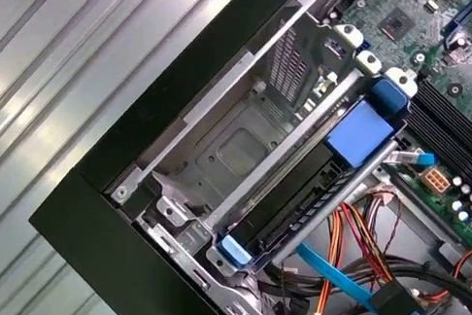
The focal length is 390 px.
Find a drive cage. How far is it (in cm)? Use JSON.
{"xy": [219, 157], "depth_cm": 34.5}
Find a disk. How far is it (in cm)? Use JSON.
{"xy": [306, 190], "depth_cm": 19.2}
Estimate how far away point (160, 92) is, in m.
0.177
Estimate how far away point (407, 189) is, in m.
0.324
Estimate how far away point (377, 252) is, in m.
0.267
